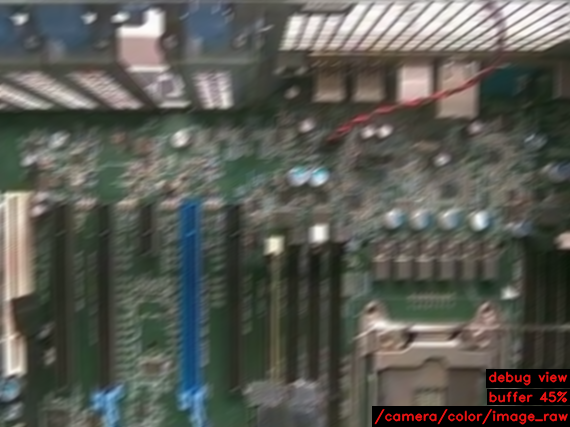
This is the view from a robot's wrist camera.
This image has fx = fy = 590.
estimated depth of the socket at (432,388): 0.292 m.
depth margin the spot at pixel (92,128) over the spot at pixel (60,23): 0.119 m.
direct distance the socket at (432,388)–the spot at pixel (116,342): 0.155 m.
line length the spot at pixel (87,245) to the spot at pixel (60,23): 0.143 m.
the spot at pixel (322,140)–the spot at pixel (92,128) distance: 0.110 m.
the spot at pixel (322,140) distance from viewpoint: 0.285 m.
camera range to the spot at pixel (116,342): 0.282 m.
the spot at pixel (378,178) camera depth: 0.289 m.
